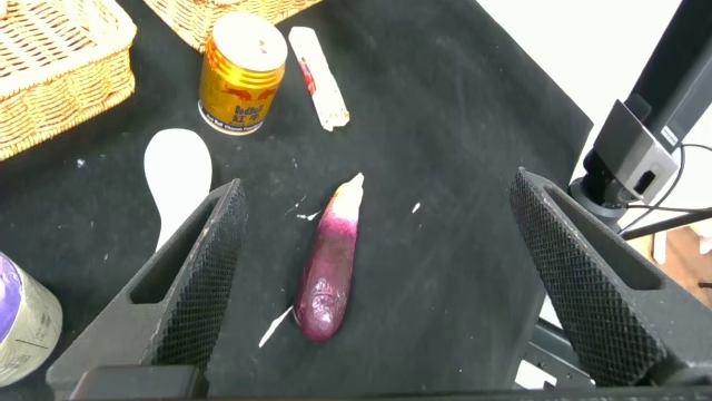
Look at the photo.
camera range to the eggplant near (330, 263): 28.9 cm
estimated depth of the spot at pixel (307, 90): 40.0 cm
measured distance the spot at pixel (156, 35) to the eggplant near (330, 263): 27.7 cm
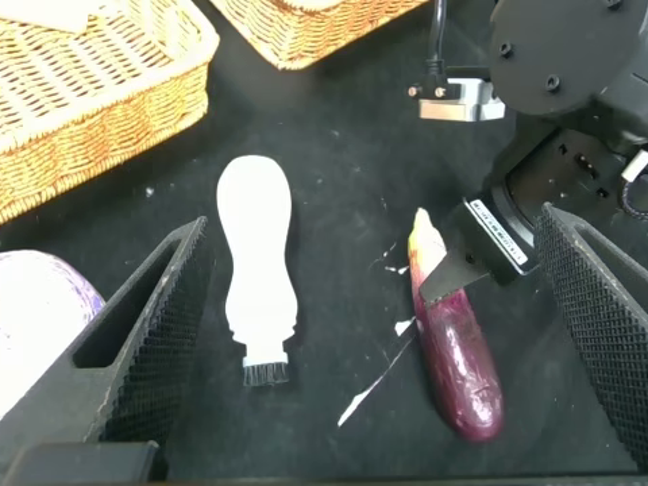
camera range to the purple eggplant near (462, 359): 27.5 cm
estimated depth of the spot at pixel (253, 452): 24.8 cm
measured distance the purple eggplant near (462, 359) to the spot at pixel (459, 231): 9.8 cm
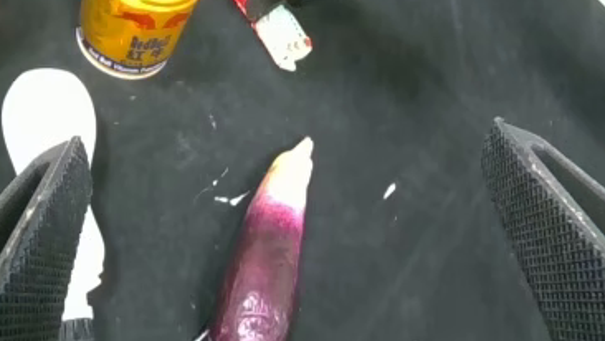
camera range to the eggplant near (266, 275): 28.8 cm
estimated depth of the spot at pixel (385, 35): 48.2 cm
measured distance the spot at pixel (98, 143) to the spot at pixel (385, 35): 28.1 cm
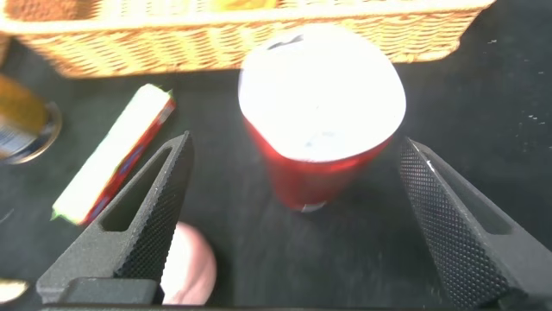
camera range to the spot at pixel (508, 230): 8.0 cm
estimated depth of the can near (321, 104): 10.3 cm
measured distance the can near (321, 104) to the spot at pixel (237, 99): 17.1 cm
